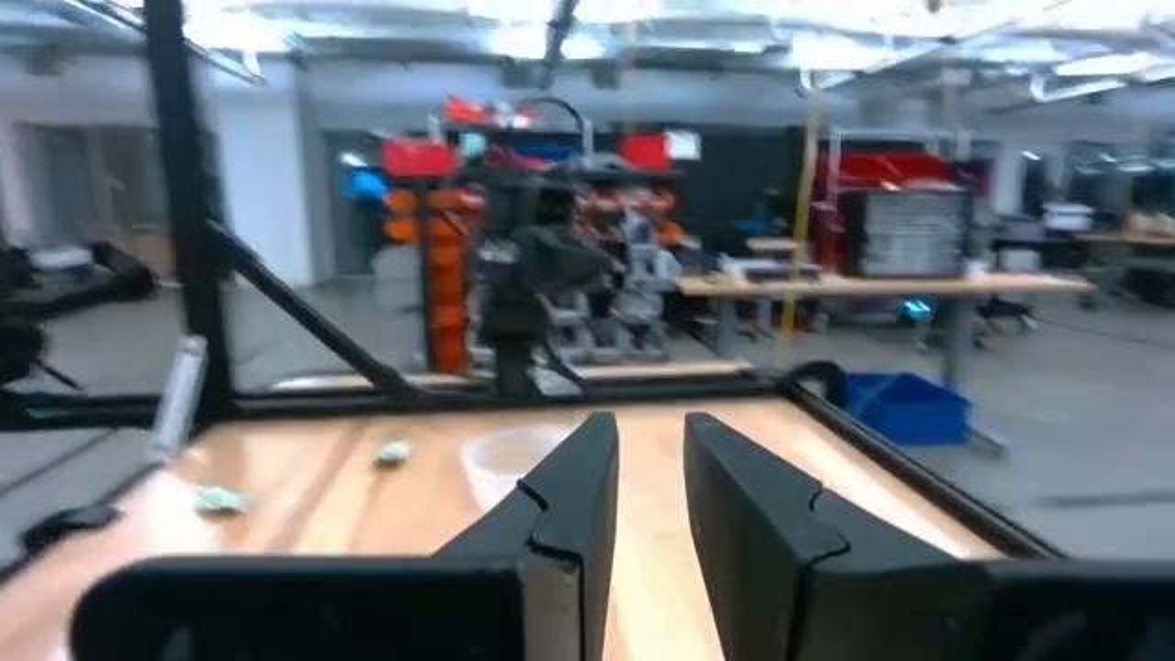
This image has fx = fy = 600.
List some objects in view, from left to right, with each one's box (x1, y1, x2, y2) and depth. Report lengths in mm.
1. wooden workbench: [0, 398, 997, 661]; 552 mm
2. green crumpled object: [196, 487, 253, 514]; 524 mm
3. green crumpled object: [376, 439, 411, 466]; 618 mm
4. red bin: [382, 140, 457, 176]; 2518 mm
5. white plastic container: [461, 424, 573, 510]; 523 mm
6. red bin: [619, 134, 672, 171]; 2353 mm
7. blue plastic bin: [845, 373, 971, 446]; 2644 mm
8. white plastic container: [1043, 202, 1092, 231]; 4868 mm

